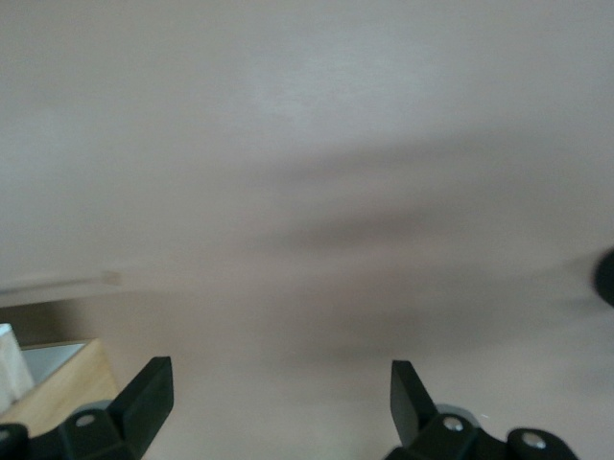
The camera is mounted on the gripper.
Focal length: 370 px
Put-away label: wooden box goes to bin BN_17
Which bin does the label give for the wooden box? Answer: BN_17
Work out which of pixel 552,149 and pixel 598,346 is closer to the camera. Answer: pixel 552,149
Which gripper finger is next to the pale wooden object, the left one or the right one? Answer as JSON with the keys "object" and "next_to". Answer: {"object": "pale wooden object", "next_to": "left gripper finger"}
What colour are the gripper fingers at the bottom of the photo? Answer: Black
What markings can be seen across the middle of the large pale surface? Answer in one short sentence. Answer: It has soft, blurry darker streaks that look like shadows.
